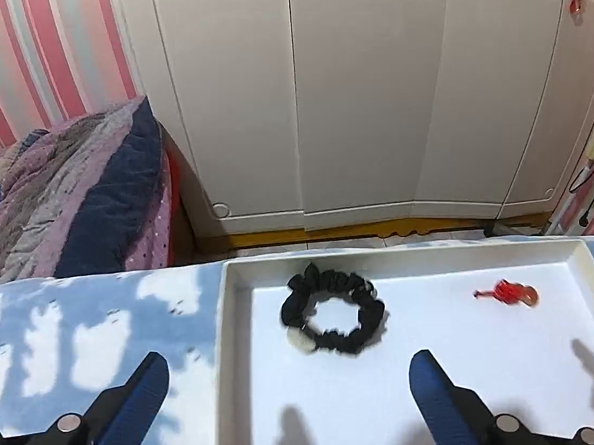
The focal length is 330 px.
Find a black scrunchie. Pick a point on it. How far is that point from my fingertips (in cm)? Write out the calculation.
Where the fingertips would meet: pixel (286, 354), depth ≈ 13.1 cm
Black scrunchie: pixel (351, 287), depth ≈ 22.2 cm
Ahead = object depth - fingertip depth = 22.2 - 13.1 = 9.1 cm
Right of the fingertips ≈ 4.4 cm
Down from the fingertips ≈ -2.2 cm
Distance = √(ahead² + right² + down²) = √(9.1² + 4.4² + (-2.2)²) = 10.3 cm
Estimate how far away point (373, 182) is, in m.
1.038
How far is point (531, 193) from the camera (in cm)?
104.9
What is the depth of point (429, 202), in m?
1.106
